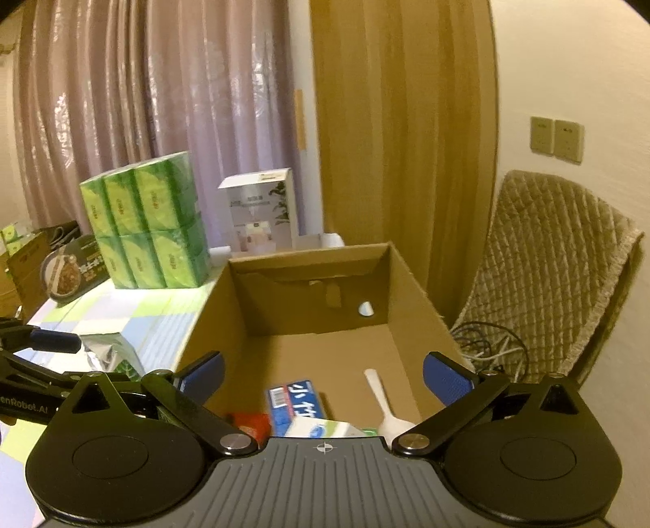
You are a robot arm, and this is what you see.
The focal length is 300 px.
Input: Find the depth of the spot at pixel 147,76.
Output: Approximately 1.05 m
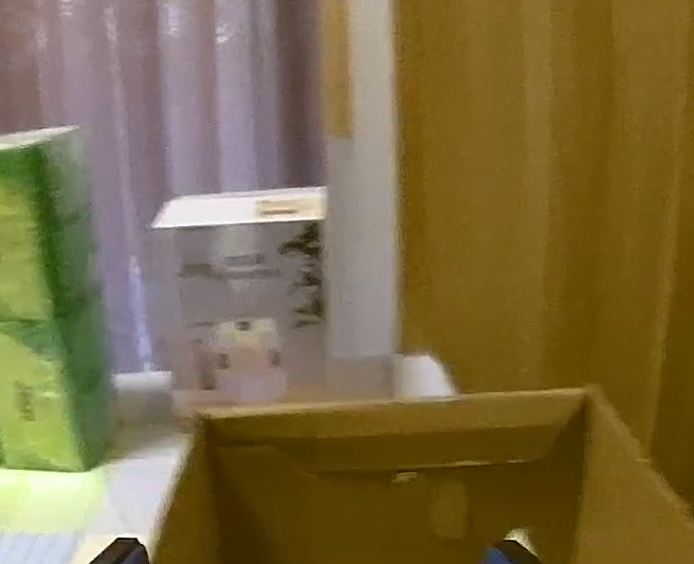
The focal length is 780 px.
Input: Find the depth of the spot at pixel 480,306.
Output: Approximately 0.79 m
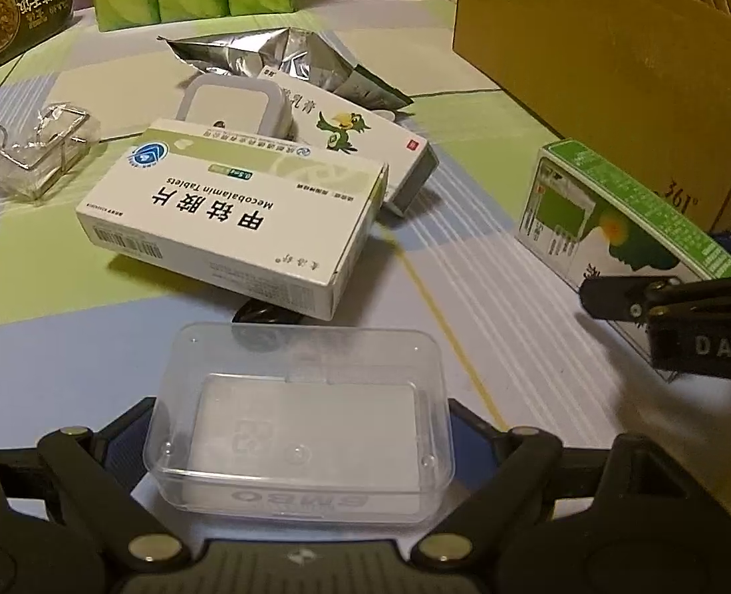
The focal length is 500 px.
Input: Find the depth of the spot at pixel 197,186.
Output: Approximately 0.19 m
